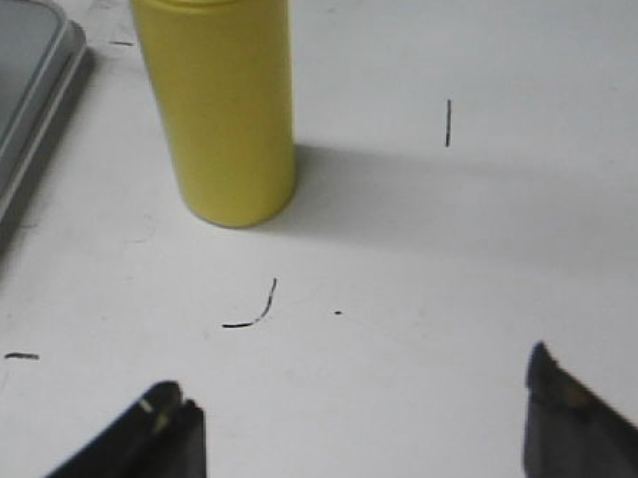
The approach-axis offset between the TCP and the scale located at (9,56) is 29.2 cm.
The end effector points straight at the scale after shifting 18.7 cm to the left and 2.6 cm up.
